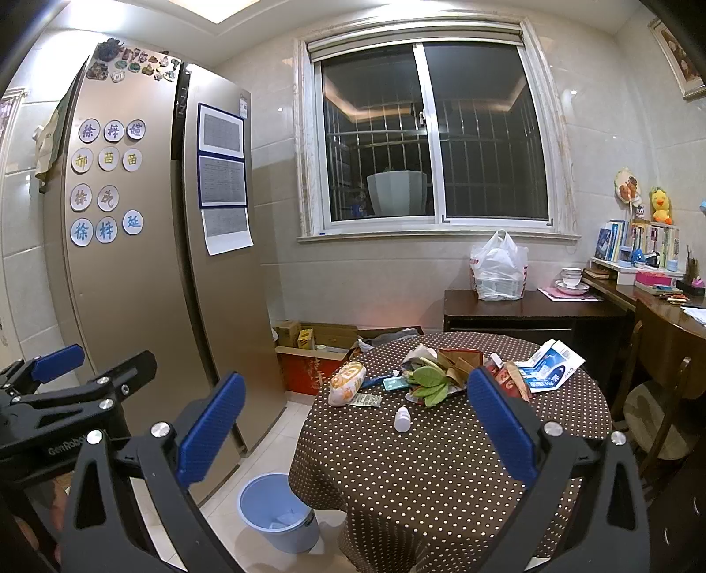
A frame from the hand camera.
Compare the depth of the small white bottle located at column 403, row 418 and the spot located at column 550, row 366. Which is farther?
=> The spot located at column 550, row 366.
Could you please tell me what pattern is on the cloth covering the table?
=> White polka dots
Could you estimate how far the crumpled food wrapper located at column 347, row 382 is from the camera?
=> 445 mm.
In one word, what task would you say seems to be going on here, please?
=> Tidying
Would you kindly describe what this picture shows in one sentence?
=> Robot gripper arms with blue pads reach toward a cluttered round table in a tiled room with a large refrigerator, a window, a bin and a desk with books.
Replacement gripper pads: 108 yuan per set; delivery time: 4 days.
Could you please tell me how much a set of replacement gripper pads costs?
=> 108 yuan
